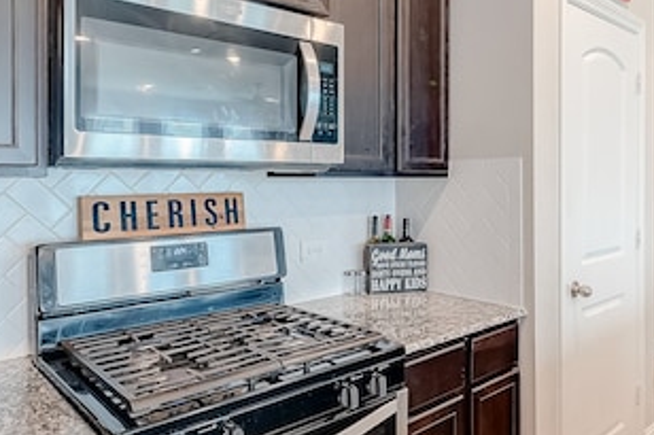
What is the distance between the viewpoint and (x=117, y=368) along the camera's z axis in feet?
4.39

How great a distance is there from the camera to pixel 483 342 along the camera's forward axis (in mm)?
1910

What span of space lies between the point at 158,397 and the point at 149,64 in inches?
30.1

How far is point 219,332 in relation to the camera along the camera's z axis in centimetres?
162

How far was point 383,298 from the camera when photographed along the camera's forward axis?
2.24 m

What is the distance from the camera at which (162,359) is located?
4.58 ft

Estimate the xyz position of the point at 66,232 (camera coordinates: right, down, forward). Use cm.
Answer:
(-73, 4, 161)

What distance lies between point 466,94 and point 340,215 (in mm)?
698

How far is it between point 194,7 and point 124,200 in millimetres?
624

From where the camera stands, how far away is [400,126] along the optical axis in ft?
6.72

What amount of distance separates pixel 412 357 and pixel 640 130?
1735 mm

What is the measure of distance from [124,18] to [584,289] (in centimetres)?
188

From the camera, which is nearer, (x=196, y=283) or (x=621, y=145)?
(x=196, y=283)

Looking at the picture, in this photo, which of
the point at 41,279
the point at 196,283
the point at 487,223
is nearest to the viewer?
the point at 41,279

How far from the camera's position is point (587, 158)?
2.23 m

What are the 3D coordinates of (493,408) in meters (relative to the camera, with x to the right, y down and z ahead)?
(0.58, 0.66, 1.97)

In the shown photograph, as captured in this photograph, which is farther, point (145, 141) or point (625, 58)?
point (625, 58)

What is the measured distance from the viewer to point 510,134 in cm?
204

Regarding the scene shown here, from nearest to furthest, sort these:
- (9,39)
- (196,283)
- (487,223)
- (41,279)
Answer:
(9,39) → (41,279) → (196,283) → (487,223)

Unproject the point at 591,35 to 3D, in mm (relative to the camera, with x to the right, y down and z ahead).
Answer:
(1087, -754, 2212)

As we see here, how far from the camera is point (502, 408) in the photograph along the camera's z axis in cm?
201

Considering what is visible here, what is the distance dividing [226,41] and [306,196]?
2.67 feet
